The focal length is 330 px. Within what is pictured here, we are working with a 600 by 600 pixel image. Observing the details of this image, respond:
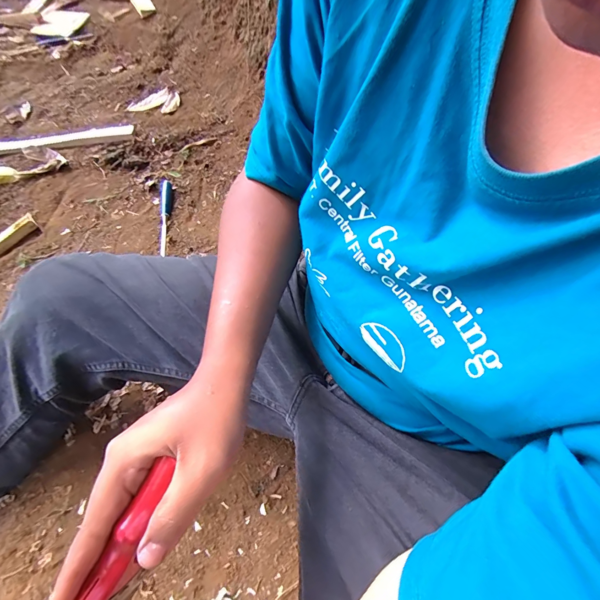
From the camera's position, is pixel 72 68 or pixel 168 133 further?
pixel 72 68

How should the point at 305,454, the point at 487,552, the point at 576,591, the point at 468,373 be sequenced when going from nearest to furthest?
the point at 576,591 → the point at 487,552 → the point at 468,373 → the point at 305,454

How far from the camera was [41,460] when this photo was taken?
1.727 ft

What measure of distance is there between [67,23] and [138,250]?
164.9cm

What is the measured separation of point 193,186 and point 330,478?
776 millimetres

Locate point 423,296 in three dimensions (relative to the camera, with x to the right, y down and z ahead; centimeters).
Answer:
(8.0, -0.3, 21.2)

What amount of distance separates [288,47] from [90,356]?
38.3 centimetres

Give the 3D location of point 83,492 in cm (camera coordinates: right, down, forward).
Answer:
(-33.1, 29.4, 50.3)

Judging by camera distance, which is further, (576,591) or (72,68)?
(72,68)

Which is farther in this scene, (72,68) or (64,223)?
(72,68)

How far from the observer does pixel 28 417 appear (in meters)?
0.43

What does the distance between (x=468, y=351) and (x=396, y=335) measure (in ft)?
0.16

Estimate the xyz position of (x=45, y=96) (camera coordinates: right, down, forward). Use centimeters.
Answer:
(-91.4, -73.0, 117.9)

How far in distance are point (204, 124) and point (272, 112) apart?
2.737ft

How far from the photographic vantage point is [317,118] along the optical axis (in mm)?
239

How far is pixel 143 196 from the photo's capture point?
84.5 centimetres

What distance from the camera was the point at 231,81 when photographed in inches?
43.06

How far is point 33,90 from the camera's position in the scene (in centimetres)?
121.2

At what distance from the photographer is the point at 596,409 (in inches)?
4.79

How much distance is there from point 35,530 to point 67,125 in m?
1.12

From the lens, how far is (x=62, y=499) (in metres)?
0.50

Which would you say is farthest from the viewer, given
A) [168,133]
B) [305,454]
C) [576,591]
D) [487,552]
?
[168,133]

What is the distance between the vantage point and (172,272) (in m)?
0.41
